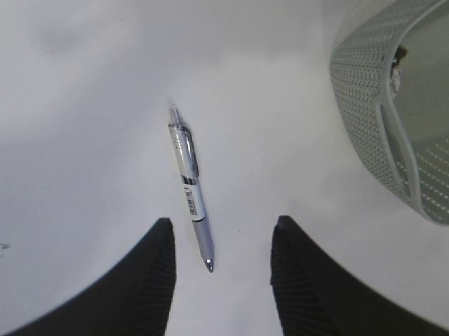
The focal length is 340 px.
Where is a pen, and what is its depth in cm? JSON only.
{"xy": [191, 185], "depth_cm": 27.8}
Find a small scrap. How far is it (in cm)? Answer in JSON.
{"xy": [396, 83], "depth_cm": 28.8}
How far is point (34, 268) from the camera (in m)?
0.28
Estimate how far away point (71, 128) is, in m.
0.26
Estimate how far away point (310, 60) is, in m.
0.28
